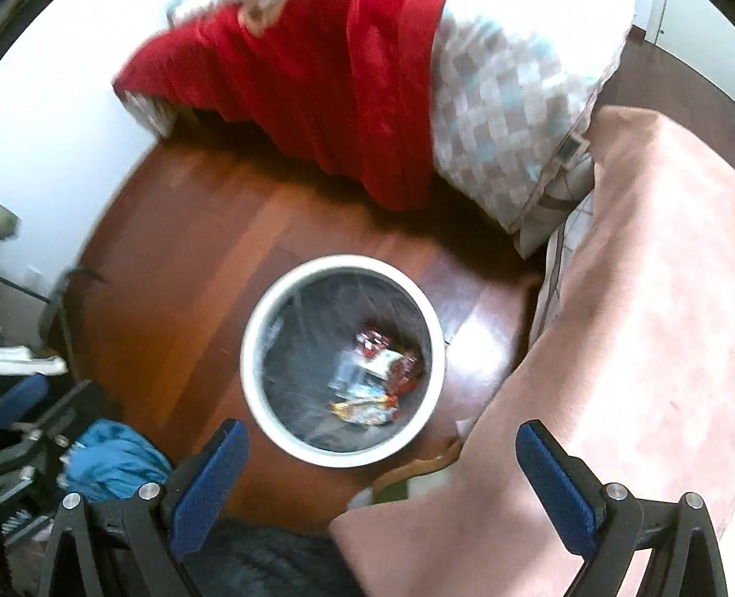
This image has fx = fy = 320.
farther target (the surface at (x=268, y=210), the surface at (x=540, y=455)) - The surface at (x=268, y=210)
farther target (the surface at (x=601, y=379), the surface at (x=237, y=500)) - The surface at (x=237, y=500)
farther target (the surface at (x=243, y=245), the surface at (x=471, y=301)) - The surface at (x=243, y=245)
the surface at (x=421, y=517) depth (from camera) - 21.0 centimeters
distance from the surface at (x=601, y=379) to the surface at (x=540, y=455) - 10.7 centimeters
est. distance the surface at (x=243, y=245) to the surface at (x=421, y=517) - 75.8 centimeters
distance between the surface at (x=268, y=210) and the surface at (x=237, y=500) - 71.9 centimeters
